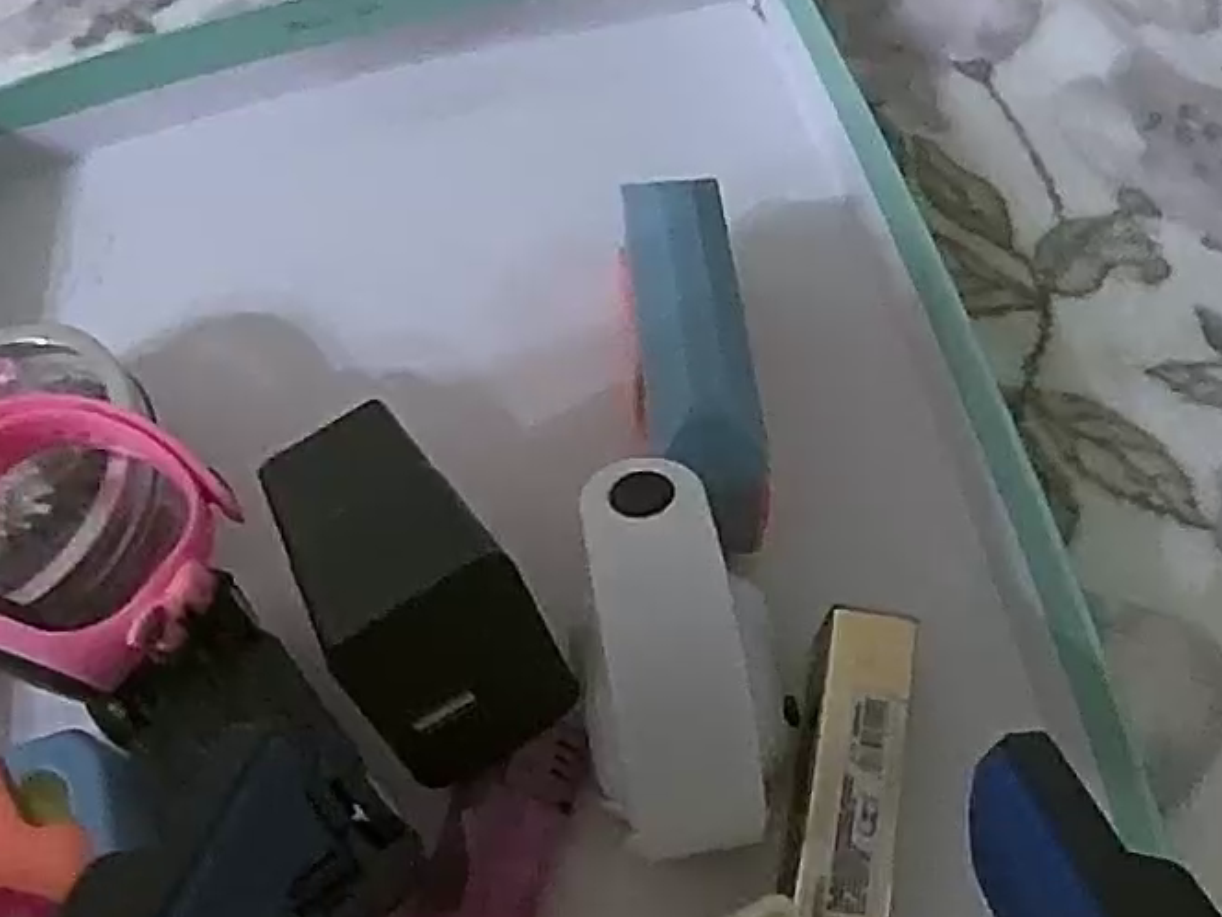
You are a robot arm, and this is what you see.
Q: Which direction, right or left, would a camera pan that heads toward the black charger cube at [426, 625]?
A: Left.
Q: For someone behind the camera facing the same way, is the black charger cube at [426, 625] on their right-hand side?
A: No.
